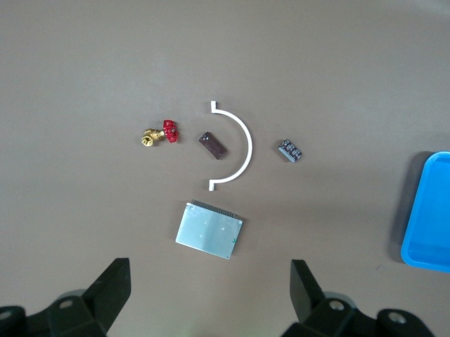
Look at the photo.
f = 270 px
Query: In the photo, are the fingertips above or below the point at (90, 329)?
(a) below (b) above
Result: b
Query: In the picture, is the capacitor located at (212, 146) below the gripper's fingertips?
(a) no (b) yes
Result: a
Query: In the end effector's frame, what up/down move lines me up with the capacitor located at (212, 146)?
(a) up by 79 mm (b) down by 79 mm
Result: a
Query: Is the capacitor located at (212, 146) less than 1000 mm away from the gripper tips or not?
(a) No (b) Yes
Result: b
